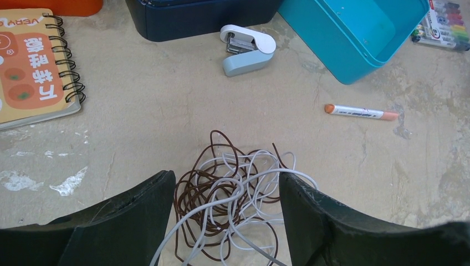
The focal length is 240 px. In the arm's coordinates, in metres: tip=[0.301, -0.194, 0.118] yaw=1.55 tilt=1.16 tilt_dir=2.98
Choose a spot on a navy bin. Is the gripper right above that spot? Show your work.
Navy bin: pixel (168, 19)
Spot straight below the gripper: (200, 188)
Gap right in the image ≈ -0.046 m
Gap up in the image ≈ 0.162 m
Image right, in the arm's axes = (cos(yaw), sin(yaw)) = (cos(1.55), sin(1.55)) = (0.021, 1.000)
Image up, in the arm's axes = (-sin(yaw), cos(yaw)) = (-1.000, 0.021)
Move = gap right × image right + gap up × image up = -0.046 × (0.021, 1.000) + 0.162 × (-1.000, 0.021) = (-0.163, -0.043) m
Goal = tip + move = (0.301, -0.194) + (-0.163, -0.043) = (0.138, -0.237) m
Distance to move = √((-0.163)² + (-0.043)²) = 0.169 m
Lined up (within 0.02 m)? 0.169 ≥ 0.02, so no
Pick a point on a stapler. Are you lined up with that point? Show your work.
Stapler: pixel (250, 44)
Spot straight below the gripper: (200, 188)
Gap right in the image ≈ 0.048 m
Gap up in the image ≈ 0.166 m
Image right, in the arm's axes = (cos(yaw), sin(yaw)) = (cos(1.55), sin(1.55)) = (0.021, 1.000)
Image up, in the arm's axes = (-sin(yaw), cos(yaw)) = (-1.000, 0.021)
Move = gap right × image right + gap up × image up = 0.048 × (0.021, 1.000) + 0.166 × (-1.000, 0.021) = (-0.165, 0.051) m
Goal = tip + move = (0.301, -0.194) + (-0.165, 0.051) = (0.136, -0.143) m
Distance to move = √((-0.165)² + 0.051²) = 0.173 m
Lined up (within 0.02 m)? 0.173 ≥ 0.02, so no
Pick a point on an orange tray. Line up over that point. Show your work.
Orange tray: pixel (75, 10)
Spot straight below the gripper: (200, 188)
Gap right in the image ≈ -0.137 m
Gap up in the image ≈ 0.170 m
Image right, in the arm's axes = (cos(yaw), sin(yaw)) = (cos(1.55), sin(1.55)) = (0.021, 1.000)
Image up, in the arm's axes = (-sin(yaw), cos(yaw)) = (-1.000, 0.021)
Move = gap right × image right + gap up × image up = -0.137 × (0.021, 1.000) + 0.170 × (-1.000, 0.021) = (-0.173, -0.133) m
Goal = tip + move = (0.301, -0.194) + (-0.173, -0.133) = (0.128, -0.327) m
Distance to move = √((-0.173)² + (-0.133)²) = 0.218 m
Lined up before moving (within 0.02 m)? 0.218 ≥ 0.02, so no
